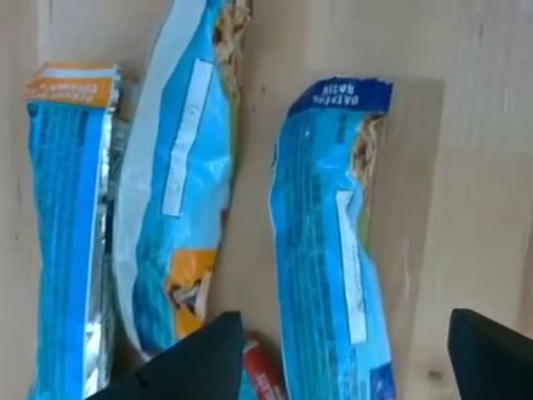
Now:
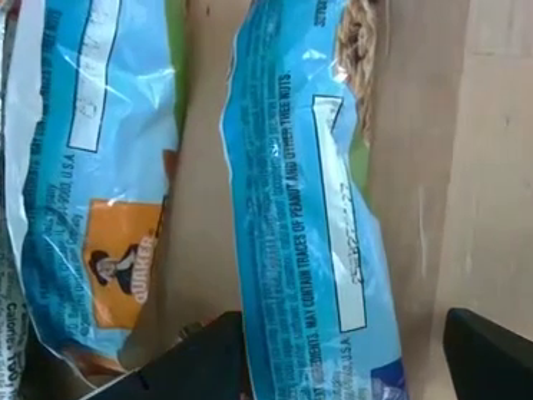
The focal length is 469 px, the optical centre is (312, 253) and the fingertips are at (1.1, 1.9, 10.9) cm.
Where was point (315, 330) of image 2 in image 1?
[333, 343]
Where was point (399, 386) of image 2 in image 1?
[388, 381]
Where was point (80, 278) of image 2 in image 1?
[166, 306]
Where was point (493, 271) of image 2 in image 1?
[456, 299]
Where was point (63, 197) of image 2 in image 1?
[156, 249]
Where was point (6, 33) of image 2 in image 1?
[116, 132]
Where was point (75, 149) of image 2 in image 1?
[165, 216]
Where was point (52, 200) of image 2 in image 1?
[148, 251]
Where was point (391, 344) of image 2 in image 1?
[384, 352]
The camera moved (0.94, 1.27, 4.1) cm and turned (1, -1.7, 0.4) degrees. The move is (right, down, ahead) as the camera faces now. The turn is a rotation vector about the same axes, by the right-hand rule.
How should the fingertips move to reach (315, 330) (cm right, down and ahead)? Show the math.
In image 1: (333, 343)
Lens distortion: small
With the camera's turn undone = (333, 343) rotated by (-1, 1.7, -0.4) degrees = (348, 351)
Parallax in x = 348 - 315 = 33 px
Pixels from centre = 348 - 312 = 36 px
Depth = (focal length * move right - pixels from centre * move ahead) / parallax = (469 * 0.94 - 36 * 4.1) / 33 = (440.86 - 147.6) / 33 = 293.26 / 33 = 8.9 cm
Right of the camera = (x - centre x) * depth / focal length = (315 - 312) * 8.9 / 469 = 0.1 cm
Down from the camera = (y - centre y) * depth / focal length = (330 - 253) * 8.9 / 469 = 1.5 cm
From the fingertips = (right, down, depth) - fingertips = (0.1, 1.5, 8.9) - (1.1, 1.9, 10.9) = (-1.0, -0.4, -2.0) cm
Would the fingertips close on that exact spot? maybe
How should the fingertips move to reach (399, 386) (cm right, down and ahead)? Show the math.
In image 1: (388, 381)
Lens distortion: small
With the camera's turn undone = (388, 381) rotated by (-1, 1.7, -0.4) degrees = (404, 390)
Parallax in x = 404 - 399 = 5 px, too small to triangulate
Estimated depth ~ 9.5 cm
Right of the camera = (x - centre x) * depth / focal length = (399 - 312) * 9.5 / 469 = 1.8 cm
Down from the camera = (y - centre y) * depth / focal length = (386 - 253) * 9.5 / 469 = 2.7 cm
From the fingertips = (right, down, depth) - fingertips = (1.8, 2.7, 9.5) - (1.1, 1.9, 10.9) = (0.7, 0.8, -1.4) cm
Would the fingertips close on that exact spot? yes
